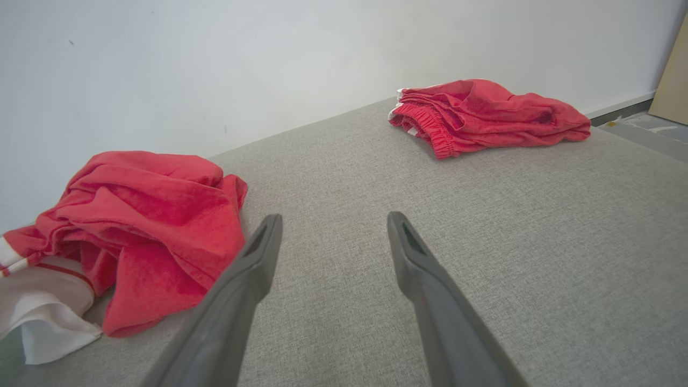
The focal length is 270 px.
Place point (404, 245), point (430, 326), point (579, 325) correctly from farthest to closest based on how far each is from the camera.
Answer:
point (579, 325) → point (404, 245) → point (430, 326)

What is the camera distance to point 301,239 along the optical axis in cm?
22.0

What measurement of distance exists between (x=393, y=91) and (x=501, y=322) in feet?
1.96

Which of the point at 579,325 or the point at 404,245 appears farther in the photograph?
the point at 579,325

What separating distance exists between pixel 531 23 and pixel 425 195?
27.36 inches

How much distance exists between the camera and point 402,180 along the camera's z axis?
25.0 cm

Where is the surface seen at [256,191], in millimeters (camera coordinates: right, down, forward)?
(-98, -23, 290)

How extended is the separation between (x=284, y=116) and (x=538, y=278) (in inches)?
22.96

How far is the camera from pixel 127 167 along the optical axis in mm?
199

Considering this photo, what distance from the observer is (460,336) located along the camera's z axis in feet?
0.20

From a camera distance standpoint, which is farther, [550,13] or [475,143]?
[550,13]

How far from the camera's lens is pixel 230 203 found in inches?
9.19

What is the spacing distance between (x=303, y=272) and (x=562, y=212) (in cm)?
19.9

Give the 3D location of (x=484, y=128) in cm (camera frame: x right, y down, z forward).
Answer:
(13.0, -7.8, 24.1)

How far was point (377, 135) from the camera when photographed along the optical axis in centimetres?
33.5

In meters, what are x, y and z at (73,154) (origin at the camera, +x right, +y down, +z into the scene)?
(-0.606, -0.127, 0.553)

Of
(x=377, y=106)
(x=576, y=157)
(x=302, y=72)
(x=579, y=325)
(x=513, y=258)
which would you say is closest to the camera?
(x=579, y=325)

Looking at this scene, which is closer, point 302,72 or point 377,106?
point 377,106

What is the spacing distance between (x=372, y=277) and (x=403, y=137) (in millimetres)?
195

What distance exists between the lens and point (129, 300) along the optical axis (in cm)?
16.1

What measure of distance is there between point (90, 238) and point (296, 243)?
0.14 meters

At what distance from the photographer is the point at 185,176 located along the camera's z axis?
0.23 meters

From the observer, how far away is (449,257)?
0.18m
